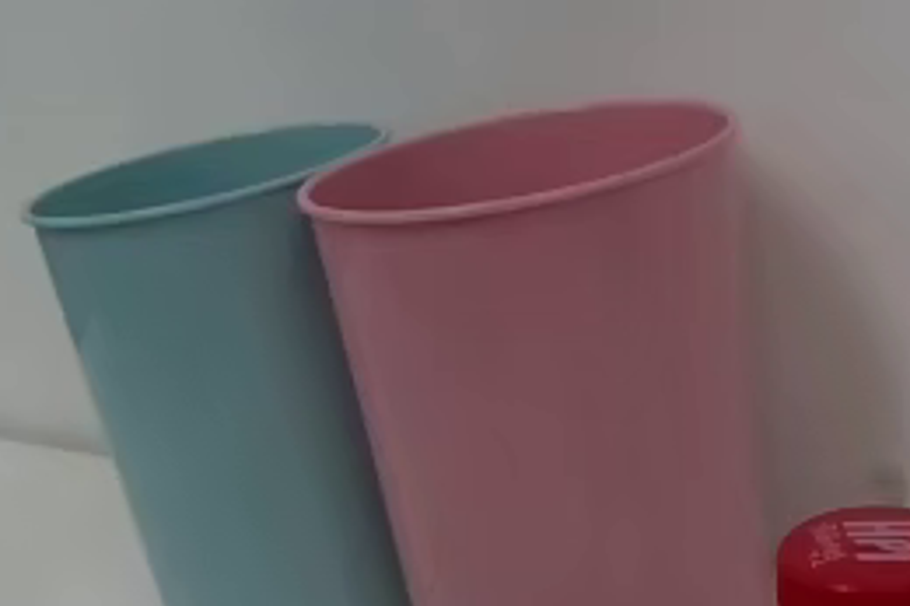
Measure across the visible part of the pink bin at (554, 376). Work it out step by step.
Real span ≈ 14.2 cm
Edge pixels: (382, 481), (745, 390)
Apparent span = √((745 - 382)² + (481 - 390)²) = 374 px
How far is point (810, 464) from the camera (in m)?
0.612
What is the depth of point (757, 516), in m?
0.541
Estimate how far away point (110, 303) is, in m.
0.567
